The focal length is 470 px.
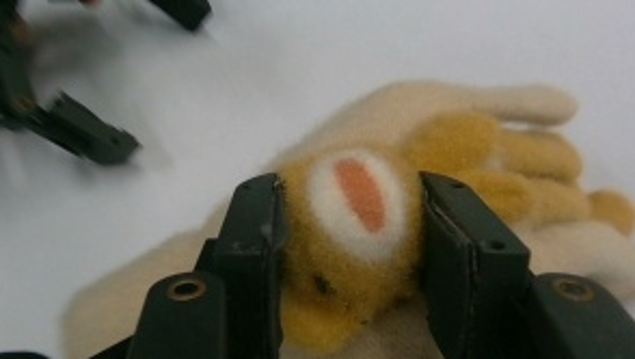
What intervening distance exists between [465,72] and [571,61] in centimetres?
5.3

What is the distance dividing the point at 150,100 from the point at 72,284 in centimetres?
9.9

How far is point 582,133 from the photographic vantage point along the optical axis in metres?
0.214

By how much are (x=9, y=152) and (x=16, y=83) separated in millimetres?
58

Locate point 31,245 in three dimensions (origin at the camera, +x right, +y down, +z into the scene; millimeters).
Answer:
(-123, 28, 197)

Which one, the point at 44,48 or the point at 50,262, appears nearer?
the point at 50,262

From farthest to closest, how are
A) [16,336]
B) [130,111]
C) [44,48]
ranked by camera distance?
[44,48]
[130,111]
[16,336]

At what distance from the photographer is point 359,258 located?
0.089 metres

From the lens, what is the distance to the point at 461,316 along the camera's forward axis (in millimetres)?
76

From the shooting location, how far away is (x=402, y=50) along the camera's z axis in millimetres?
248

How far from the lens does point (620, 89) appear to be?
0.743ft

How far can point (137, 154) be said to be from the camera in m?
0.220

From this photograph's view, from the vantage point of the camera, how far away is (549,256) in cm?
12.3

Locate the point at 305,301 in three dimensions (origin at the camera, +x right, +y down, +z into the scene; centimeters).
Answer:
(-0.2, 2.4, 9.2)

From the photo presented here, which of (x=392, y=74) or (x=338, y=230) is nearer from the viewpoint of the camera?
(x=338, y=230)

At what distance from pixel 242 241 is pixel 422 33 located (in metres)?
0.210

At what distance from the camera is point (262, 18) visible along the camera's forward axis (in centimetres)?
26.9

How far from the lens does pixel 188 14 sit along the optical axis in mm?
256

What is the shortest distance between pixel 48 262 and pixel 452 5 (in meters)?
0.241

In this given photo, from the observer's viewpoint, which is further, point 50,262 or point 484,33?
point 484,33

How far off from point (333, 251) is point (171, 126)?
163 millimetres

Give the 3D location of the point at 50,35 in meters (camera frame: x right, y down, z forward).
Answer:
(-0.155, -0.083, 0.268)

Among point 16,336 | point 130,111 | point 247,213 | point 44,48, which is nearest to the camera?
point 247,213
